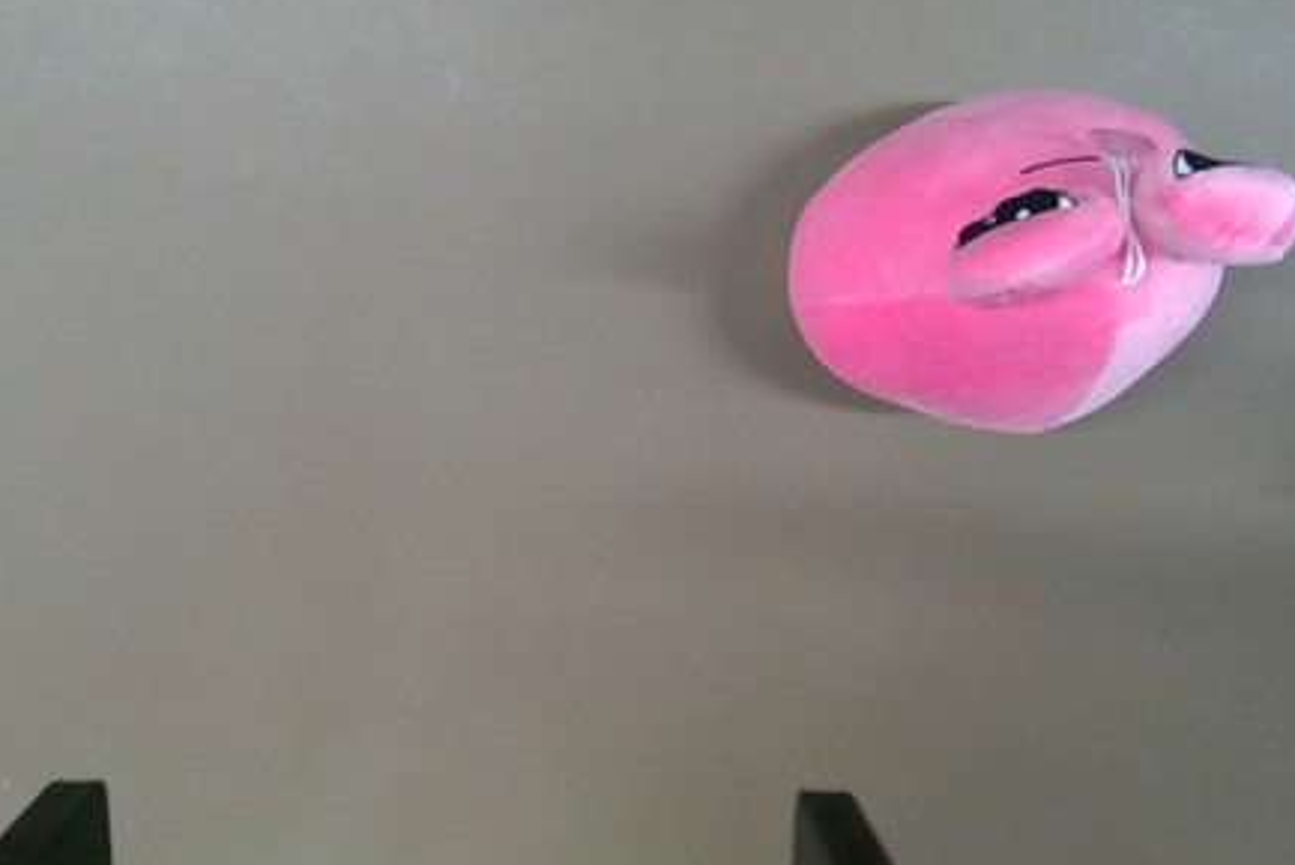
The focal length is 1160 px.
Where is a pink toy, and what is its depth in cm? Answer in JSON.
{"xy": [1012, 255], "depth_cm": 40.0}
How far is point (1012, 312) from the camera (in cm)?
43.1
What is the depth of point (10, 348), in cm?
62.7
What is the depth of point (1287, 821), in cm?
62.3
